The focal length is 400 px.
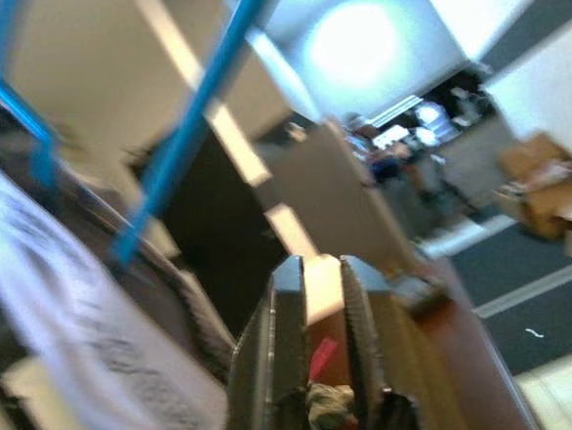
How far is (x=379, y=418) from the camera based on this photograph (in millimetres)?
66

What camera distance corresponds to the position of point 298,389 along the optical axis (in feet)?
0.222

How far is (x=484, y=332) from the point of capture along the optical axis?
50.2cm

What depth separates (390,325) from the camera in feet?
0.249

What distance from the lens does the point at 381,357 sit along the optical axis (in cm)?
6.9

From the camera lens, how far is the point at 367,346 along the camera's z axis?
7.3cm

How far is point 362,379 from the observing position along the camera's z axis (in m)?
0.072

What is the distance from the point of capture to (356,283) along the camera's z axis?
0.292ft
